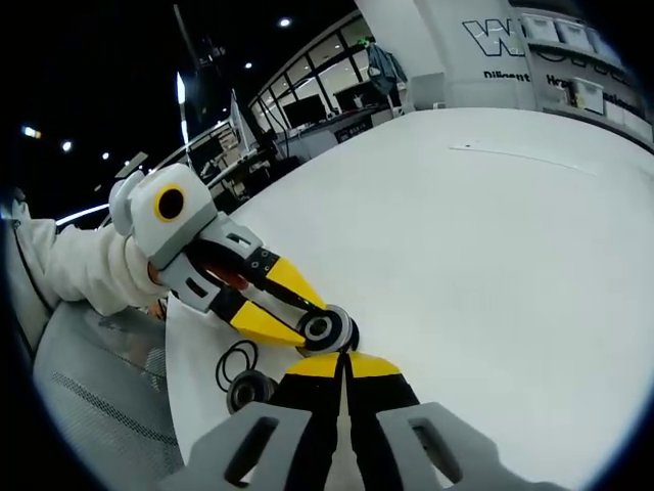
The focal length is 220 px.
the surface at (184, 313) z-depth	0.25 m.
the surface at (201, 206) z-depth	0.13 m.
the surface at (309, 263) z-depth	0.23 m.
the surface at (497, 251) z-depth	0.14 m.
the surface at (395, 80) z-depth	1.72 m.
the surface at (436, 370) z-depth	0.10 m.
